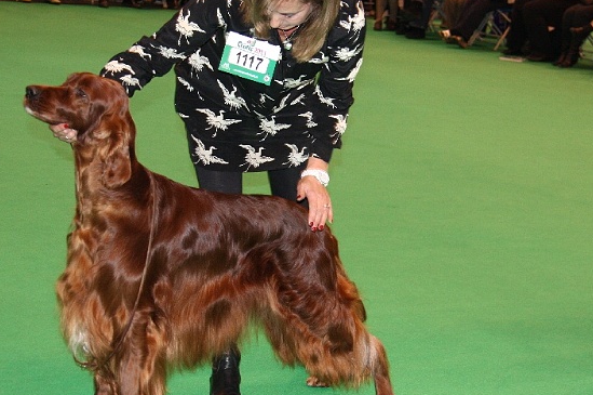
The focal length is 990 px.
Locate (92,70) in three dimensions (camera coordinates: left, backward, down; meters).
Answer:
(1.85, -8.98, -1.14)

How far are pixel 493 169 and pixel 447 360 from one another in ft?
10.2

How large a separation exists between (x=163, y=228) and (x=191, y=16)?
2.21 feet

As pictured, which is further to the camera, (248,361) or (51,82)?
(51,82)

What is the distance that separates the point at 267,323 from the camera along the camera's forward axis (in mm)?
3157

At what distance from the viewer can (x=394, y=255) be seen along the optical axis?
15.5 feet

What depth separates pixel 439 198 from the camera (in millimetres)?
5771

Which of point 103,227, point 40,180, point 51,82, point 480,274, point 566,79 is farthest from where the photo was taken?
point 566,79

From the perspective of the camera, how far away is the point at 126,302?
2.79m

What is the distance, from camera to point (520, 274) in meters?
4.61

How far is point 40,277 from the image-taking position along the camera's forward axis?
4.18 metres

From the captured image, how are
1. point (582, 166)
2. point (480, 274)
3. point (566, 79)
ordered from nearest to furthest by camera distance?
point (480, 274) < point (582, 166) < point (566, 79)

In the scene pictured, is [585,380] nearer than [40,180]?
Yes

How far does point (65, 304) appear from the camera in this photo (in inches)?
111

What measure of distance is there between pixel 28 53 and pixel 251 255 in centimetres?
743

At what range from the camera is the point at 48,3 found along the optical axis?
1469 cm

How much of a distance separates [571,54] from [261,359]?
898 cm

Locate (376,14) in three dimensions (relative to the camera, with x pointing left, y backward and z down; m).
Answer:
(-1.24, -15.29, -2.82)

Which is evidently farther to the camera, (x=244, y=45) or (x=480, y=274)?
(x=480, y=274)

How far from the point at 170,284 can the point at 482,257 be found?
229 centimetres

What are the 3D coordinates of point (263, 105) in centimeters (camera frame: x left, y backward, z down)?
(11, -322, -30)

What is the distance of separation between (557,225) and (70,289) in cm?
333

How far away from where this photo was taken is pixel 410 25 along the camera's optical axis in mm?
13967
